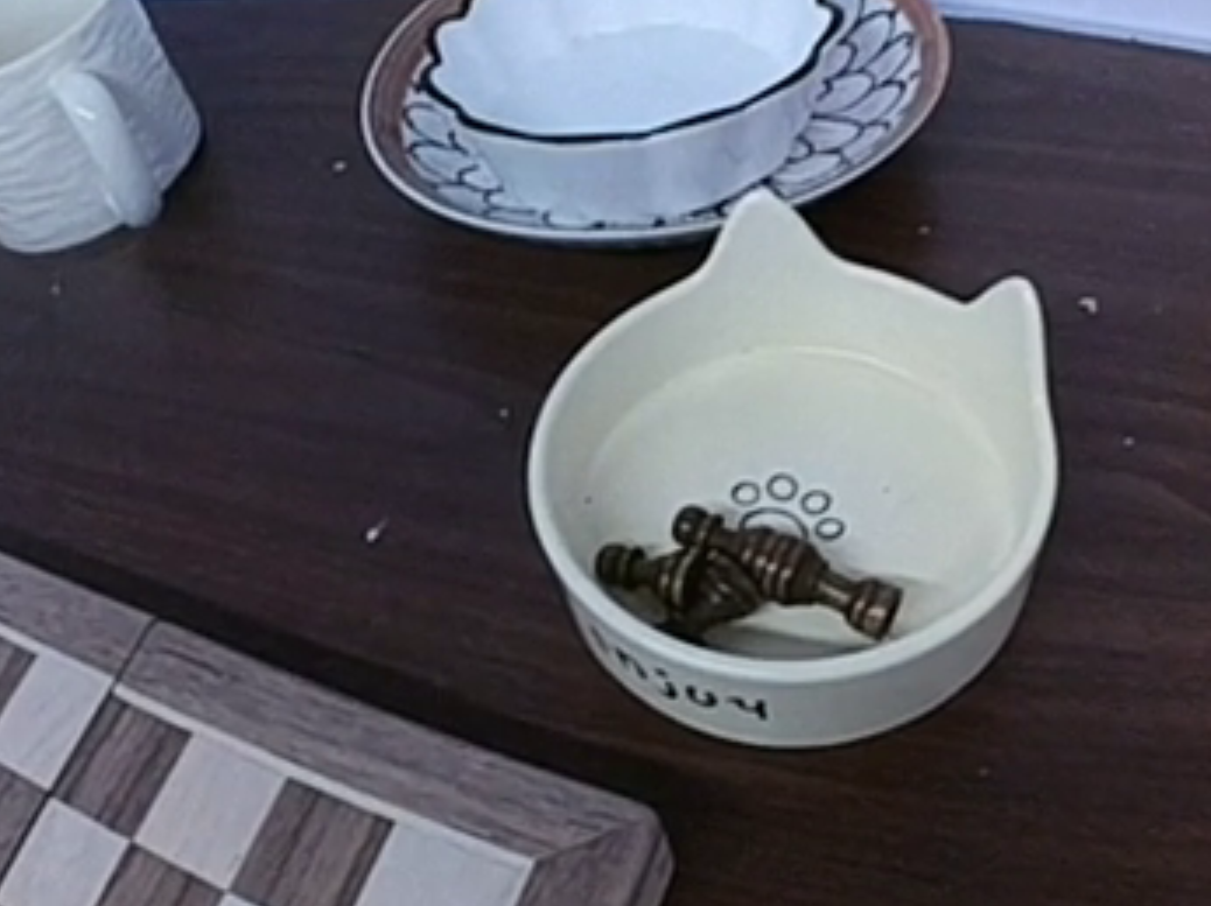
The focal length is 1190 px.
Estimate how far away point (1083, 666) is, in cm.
28.3
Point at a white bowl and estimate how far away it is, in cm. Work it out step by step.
Position in the image: (631, 75)
Opposite edges: (450, 104), (823, 45)
Span in pixels = √((823 − 450)² + (104 − 45)²) = 378 px
Actual span ≈ 12.9 cm
Depth = focal length × actual span / span in pixels = 1190 × 12.9 / 378 = 40.6 cm
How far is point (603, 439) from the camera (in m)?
0.311
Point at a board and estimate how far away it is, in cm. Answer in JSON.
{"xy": [134, 869], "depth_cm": 23.7}
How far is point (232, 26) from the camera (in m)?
0.521
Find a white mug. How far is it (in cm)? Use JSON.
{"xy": [57, 92], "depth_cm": 36.3}
